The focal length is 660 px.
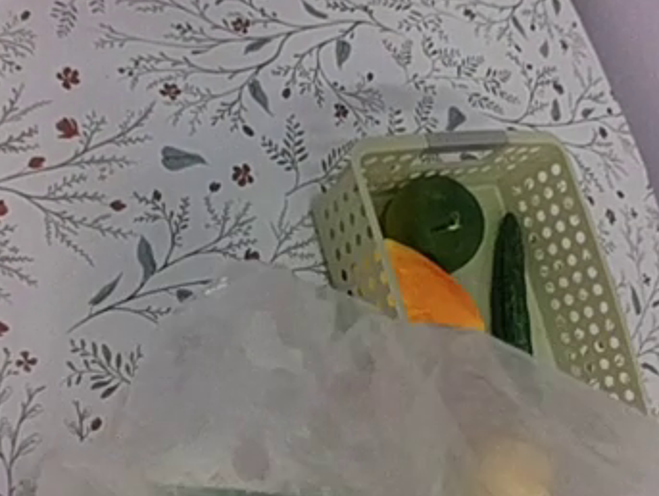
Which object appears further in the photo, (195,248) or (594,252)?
(594,252)

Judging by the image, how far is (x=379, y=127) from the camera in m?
0.530

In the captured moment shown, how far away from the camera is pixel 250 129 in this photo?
47.4 centimetres

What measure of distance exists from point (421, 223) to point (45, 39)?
0.299 m

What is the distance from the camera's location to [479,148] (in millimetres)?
471

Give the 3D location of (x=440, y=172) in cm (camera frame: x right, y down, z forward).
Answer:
(8.4, -5.8, 49.0)

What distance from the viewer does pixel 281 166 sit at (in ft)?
1.563

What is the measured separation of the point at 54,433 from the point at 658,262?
0.615m

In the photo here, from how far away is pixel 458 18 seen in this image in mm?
624

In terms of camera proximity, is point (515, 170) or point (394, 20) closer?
point (515, 170)

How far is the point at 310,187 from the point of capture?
48.2 cm

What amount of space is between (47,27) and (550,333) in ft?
1.536

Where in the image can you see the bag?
(292, 373)

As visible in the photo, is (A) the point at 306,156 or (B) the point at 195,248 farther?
(A) the point at 306,156

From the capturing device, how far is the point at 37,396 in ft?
1.154

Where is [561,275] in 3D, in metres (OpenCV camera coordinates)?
(0.194, 0.021, 0.523)

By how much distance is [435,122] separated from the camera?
56.1 centimetres

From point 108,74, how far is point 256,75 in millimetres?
114
